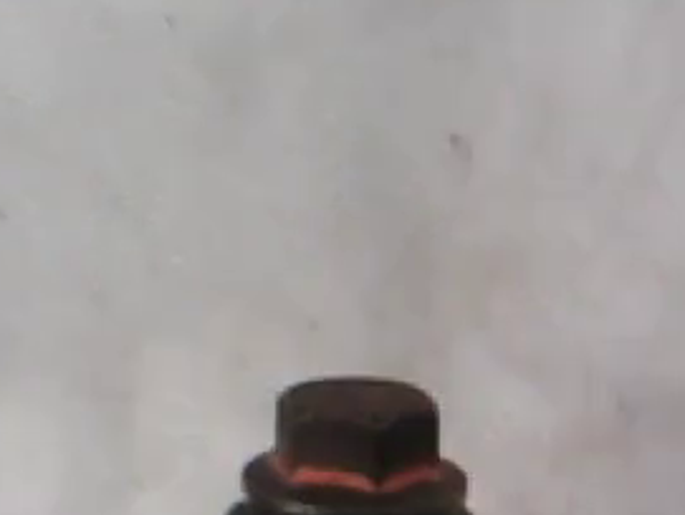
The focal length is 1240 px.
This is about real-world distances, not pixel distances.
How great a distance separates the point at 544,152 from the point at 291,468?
8.3 centimetres

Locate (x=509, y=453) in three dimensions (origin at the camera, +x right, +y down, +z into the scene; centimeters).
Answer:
(2.4, 2.9, 18.4)

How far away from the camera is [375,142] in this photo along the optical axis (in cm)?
17.9

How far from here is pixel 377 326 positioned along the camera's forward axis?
0.182 m

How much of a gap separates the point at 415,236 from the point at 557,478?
41 millimetres

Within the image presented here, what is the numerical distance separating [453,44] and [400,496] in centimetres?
8.7

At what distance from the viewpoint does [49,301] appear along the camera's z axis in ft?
0.603

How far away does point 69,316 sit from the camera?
184mm

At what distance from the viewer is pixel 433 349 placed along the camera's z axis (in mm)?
182

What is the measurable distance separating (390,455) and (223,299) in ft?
0.262

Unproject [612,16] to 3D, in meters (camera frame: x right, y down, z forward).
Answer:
(0.038, -0.034, 0.175)

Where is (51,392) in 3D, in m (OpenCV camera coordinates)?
(-0.043, 0.020, 0.186)

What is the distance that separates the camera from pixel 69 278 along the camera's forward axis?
0.183 meters

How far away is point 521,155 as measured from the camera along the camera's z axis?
17.8cm

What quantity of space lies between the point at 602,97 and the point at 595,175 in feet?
0.036

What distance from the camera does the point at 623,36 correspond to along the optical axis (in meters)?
0.175

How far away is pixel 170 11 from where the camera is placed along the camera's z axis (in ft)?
0.582
